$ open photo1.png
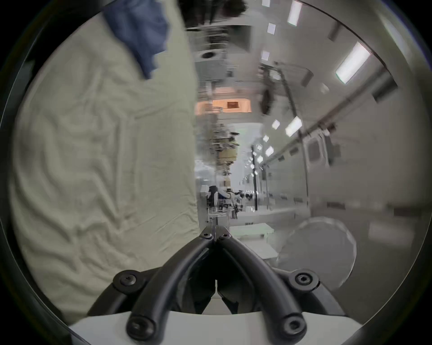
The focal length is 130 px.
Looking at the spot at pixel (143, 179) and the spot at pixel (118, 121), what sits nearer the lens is the spot at pixel (118, 121).
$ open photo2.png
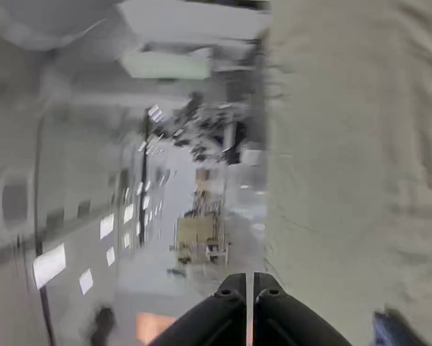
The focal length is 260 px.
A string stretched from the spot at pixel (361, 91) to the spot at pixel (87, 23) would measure 145.8 cm.
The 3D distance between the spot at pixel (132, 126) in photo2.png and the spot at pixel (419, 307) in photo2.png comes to 787.4 cm.
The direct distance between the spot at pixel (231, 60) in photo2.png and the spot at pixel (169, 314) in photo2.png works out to 665.4 cm.
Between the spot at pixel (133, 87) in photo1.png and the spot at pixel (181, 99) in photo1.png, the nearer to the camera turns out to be the spot at pixel (133, 87) in photo1.png.
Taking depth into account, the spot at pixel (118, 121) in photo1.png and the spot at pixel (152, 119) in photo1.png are 18.5 cm apart.
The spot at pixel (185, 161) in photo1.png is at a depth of 93.2 cm.
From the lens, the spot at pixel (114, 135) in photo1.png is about 26.6 cm away.
